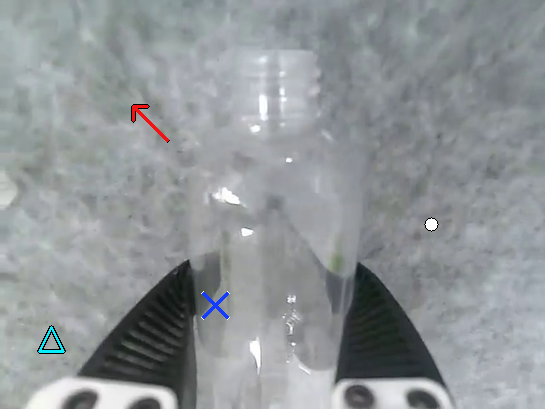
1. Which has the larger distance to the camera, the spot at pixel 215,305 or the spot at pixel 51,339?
The spot at pixel 51,339.
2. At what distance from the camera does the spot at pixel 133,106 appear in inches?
Around 4.2 in.
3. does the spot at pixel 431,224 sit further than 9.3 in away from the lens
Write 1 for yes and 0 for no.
0
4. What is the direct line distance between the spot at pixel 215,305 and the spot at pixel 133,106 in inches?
Around 2.5 in.
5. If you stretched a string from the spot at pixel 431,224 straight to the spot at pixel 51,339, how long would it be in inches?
Around 5.5 in.
